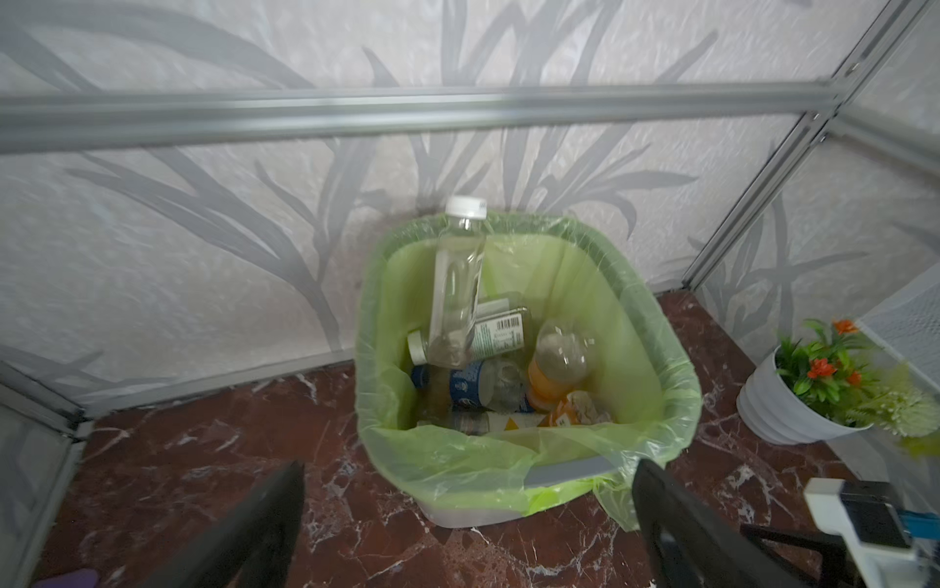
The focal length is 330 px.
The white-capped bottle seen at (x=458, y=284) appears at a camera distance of 38.0 cm.
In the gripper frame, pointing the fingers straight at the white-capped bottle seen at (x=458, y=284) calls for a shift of 0.7 cm left and 7.5 cm down.
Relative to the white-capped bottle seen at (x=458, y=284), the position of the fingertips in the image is lower.
